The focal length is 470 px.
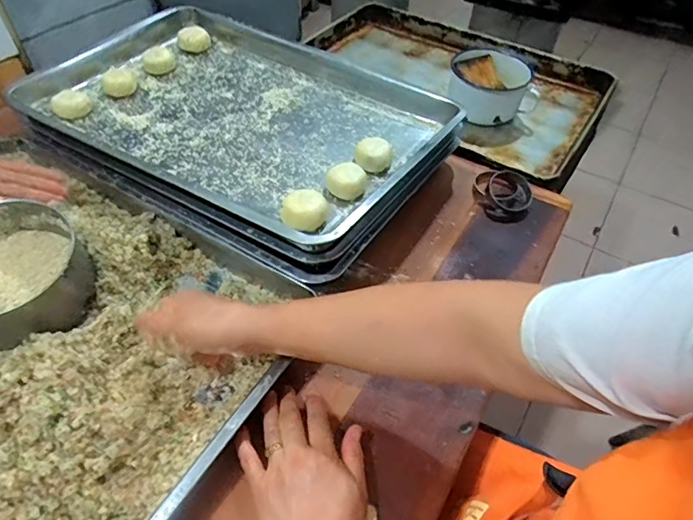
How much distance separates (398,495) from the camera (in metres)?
0.439

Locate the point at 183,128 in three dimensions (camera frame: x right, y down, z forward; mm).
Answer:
(-248, -200, 720)

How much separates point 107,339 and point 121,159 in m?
0.234

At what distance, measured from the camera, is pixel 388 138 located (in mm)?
730

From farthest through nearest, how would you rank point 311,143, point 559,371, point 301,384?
point 311,143
point 301,384
point 559,371

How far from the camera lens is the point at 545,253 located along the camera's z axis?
64.5cm

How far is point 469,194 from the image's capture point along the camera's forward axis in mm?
729

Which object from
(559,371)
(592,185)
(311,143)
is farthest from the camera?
(592,185)

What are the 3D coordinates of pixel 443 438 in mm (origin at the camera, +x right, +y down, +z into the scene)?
(97, 179, 476)

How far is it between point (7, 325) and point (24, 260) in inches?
3.64

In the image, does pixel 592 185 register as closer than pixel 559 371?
No

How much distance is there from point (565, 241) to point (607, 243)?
0.463 feet

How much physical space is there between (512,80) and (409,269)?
533 mm

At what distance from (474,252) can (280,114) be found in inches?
14.52

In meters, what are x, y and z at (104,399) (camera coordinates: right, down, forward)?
(-0.232, 0.134, 0.454)

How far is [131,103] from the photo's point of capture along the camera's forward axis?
76.3 centimetres

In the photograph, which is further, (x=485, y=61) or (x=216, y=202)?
(x=485, y=61)

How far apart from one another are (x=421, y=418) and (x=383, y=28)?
96.5cm

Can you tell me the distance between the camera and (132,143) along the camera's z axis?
2.271ft

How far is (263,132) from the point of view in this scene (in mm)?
717

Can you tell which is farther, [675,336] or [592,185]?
[592,185]

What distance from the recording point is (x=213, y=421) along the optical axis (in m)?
0.458

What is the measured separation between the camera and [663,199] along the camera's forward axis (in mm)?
1595
